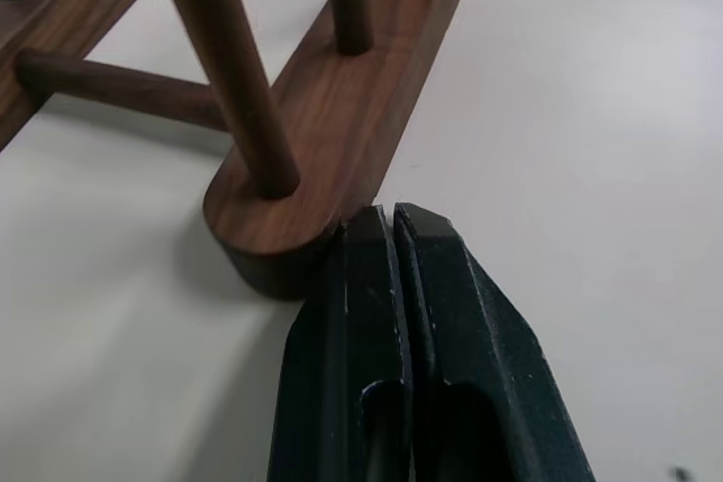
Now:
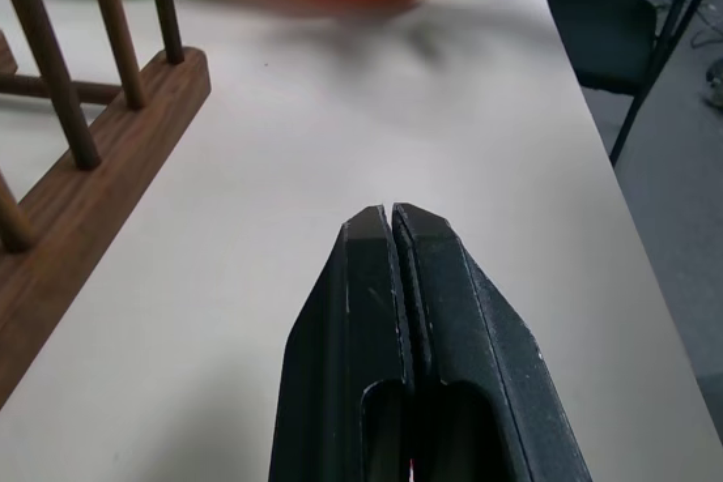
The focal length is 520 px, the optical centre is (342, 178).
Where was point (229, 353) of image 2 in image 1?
[550, 91]
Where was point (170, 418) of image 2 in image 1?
[488, 143]
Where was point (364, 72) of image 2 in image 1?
out of view
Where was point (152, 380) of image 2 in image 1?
[461, 106]
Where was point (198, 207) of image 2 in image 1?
out of view
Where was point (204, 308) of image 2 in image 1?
[513, 45]
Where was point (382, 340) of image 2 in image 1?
on the gripper
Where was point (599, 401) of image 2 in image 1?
out of view
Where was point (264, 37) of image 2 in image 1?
out of view
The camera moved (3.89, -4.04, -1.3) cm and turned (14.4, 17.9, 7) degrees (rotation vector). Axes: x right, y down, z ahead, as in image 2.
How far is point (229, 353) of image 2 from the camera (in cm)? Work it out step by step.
Match in image 1: (550, 91)
Lens distortion: small
Corrected for the turn = (550, 91) rotated by (-14.4, -17.9, -7) degrees = (372, 212)
Parallax in x = 372 - 229 = 143 px
Pixels from centre = 372 - 342 = 30 px
Depth = (focal length * move right - pixels from centre * move ahead) / parallax = (520 * 3.89 - 30 * (-1.3)) / 143 = (2022.8 - (-39)) / 143 = 2061.8 / 143 = 14.4 cm
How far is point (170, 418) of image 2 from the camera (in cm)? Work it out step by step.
Match in image 1: (488, 143)
Lens distortion: small
Corrected for the turn = (488, 143) rotated by (-14.4, -17.9, -7) degrees = (325, 267)
Parallax in x = 325 - 170 = 155 px
Pixels from centre = 325 - 342 = -17 px
Depth = (focal length * move right - pixels from centre * move ahead) / parallax = (520 * 3.89 - (-17) * (-1.3)) / 155 = (2022.8 - 22.1) / 155 = 2000.7 / 155 = 12.9 cm
